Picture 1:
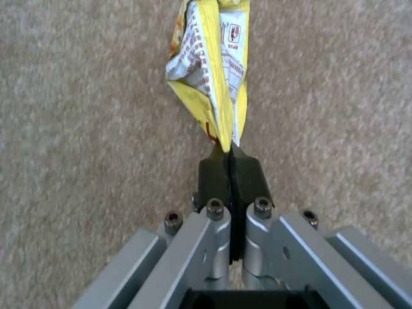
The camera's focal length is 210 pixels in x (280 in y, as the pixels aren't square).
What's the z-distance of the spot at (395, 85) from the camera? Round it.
0.17 metres
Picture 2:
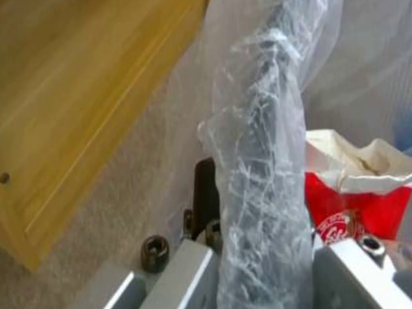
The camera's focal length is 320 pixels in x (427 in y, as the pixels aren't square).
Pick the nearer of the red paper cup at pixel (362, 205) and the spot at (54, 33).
the red paper cup at pixel (362, 205)
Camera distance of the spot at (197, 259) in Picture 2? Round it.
0.09 metres
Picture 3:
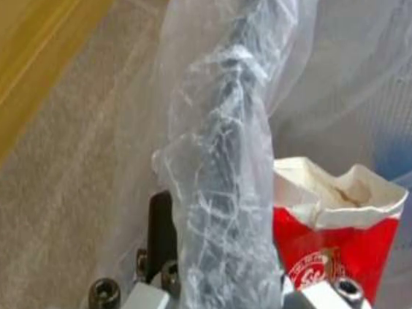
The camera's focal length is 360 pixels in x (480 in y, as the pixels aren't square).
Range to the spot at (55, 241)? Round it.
0.51 metres
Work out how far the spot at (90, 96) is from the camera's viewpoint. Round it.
0.66 metres
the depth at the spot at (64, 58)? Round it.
0.64 metres
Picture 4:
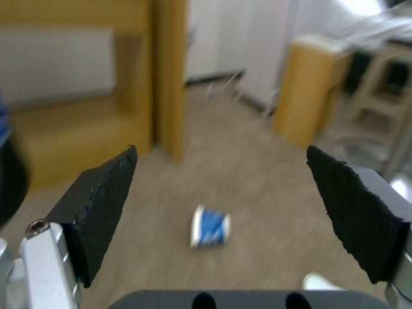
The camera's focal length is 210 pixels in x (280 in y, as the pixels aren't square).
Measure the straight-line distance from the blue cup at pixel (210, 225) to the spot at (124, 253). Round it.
0.27 metres
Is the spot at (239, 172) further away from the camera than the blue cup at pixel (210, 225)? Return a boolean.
true
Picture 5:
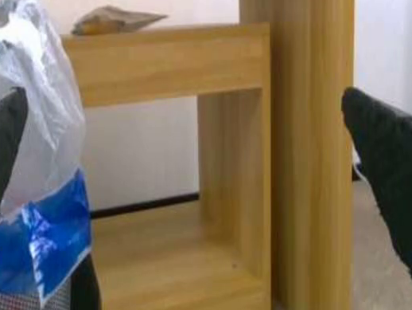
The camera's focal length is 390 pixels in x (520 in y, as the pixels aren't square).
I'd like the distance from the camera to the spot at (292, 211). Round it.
0.85 metres
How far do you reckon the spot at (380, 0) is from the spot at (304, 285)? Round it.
1.00 metres
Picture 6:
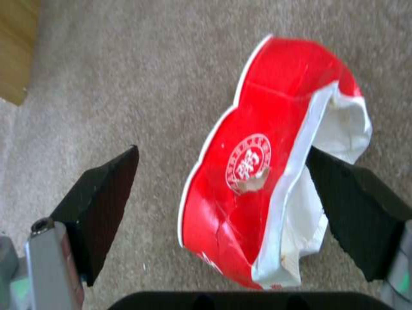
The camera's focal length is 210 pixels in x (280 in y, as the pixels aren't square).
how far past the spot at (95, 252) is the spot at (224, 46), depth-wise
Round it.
0.16 metres
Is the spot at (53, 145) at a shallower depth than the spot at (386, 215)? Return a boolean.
false
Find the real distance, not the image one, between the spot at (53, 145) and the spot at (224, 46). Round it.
0.32 metres
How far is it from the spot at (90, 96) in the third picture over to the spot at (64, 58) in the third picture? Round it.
0.07 metres
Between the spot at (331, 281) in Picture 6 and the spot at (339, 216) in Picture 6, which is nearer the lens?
the spot at (339, 216) in Picture 6
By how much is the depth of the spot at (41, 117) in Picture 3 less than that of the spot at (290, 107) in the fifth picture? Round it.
0.20 metres
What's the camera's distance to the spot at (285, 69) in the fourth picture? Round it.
1.13 metres
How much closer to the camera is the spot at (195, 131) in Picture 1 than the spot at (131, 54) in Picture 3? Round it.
0.57 metres
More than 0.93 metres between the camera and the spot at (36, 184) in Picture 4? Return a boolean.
false
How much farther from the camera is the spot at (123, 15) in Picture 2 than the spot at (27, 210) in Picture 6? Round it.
0.31 metres
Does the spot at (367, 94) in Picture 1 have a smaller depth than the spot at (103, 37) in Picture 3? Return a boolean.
true
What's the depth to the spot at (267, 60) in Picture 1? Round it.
0.17 metres
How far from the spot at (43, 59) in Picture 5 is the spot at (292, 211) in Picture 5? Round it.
0.67 metres
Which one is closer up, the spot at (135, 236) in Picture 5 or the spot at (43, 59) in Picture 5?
the spot at (43, 59) in Picture 5
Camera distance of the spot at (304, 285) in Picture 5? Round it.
0.85 metres
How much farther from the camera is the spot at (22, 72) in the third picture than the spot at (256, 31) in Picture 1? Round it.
0.34 metres
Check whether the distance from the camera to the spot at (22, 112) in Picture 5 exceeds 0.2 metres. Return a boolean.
false
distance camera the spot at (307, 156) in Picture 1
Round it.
0.16 metres
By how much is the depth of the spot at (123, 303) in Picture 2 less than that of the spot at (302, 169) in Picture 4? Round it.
0.96 metres
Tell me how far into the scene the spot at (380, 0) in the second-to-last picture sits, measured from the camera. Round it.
1.49 metres
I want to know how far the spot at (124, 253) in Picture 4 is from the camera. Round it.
0.61 metres
